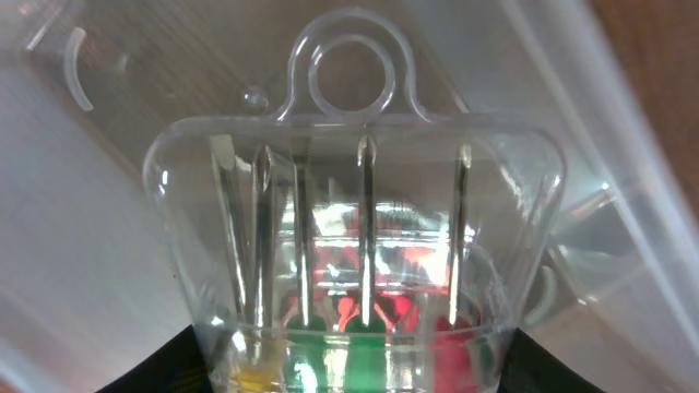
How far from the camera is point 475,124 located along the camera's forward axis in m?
0.177

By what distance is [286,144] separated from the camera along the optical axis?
0.182 metres

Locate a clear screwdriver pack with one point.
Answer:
[360, 218]

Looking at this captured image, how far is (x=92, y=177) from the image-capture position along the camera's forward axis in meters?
0.195

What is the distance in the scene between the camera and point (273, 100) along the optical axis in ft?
0.587

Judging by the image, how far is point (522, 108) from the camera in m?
0.175

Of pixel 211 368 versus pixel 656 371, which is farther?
pixel 656 371

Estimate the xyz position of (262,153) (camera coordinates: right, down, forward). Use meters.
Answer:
(-0.043, -0.022, 0.184)

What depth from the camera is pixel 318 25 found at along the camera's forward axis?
0.167 meters

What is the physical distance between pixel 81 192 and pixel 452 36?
8.48 inches

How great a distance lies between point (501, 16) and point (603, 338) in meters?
0.198

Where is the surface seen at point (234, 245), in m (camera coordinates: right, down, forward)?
(-0.061, 0.027, 0.194)

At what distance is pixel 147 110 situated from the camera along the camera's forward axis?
18.3 centimetres

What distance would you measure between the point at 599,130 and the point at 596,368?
152 millimetres

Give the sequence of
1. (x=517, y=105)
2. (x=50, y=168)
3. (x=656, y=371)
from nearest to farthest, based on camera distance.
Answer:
(x=517, y=105) < (x=50, y=168) < (x=656, y=371)

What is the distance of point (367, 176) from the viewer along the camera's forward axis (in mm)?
183

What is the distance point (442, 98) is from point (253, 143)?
9.8cm

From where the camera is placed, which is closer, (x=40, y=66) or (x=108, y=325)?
(x=40, y=66)
